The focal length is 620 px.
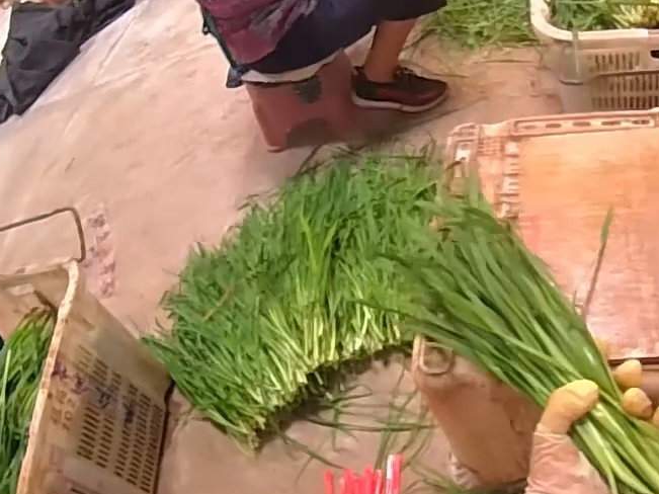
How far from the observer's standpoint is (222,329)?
1.18 m

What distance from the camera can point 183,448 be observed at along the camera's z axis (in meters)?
1.17

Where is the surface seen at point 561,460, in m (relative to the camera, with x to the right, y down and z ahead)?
(0.170, 0.160, 0.424)

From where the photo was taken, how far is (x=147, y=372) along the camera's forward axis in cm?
118.0

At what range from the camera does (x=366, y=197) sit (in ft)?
4.28

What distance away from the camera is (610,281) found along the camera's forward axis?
0.60m

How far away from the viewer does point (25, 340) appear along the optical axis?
1088 mm

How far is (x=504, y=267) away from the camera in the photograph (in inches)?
22.56

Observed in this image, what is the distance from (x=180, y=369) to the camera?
1.23 m

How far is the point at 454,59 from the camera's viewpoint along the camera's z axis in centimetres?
150.2
